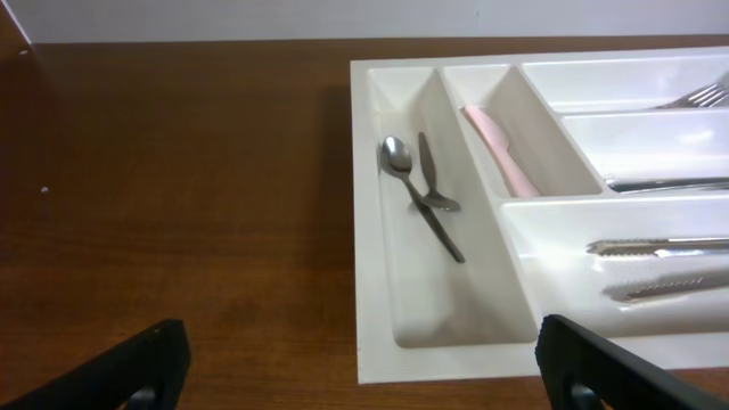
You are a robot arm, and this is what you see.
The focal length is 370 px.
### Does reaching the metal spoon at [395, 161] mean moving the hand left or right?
right

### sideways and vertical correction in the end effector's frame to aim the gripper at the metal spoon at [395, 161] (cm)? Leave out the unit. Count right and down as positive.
[2.6, 4.0]

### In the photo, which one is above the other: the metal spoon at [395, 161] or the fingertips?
the metal spoon at [395, 161]

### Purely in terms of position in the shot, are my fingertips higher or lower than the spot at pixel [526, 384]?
higher

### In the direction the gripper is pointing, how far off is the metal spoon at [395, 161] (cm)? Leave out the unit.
25.0

